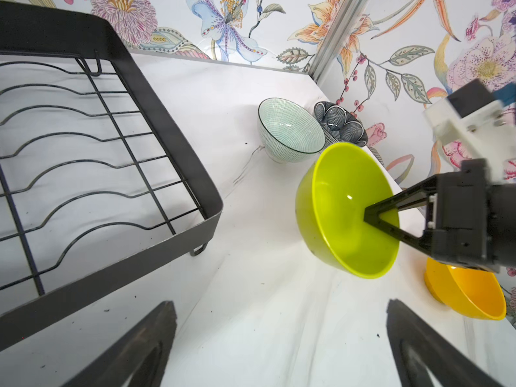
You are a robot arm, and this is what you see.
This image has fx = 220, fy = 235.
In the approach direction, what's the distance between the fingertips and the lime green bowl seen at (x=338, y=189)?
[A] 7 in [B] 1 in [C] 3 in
A
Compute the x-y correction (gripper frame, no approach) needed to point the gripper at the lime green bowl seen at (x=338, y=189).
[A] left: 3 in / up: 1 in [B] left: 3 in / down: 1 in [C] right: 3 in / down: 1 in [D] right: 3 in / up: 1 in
C
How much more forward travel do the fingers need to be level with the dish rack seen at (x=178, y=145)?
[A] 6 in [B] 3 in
A
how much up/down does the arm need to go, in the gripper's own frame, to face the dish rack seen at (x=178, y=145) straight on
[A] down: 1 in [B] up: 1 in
B
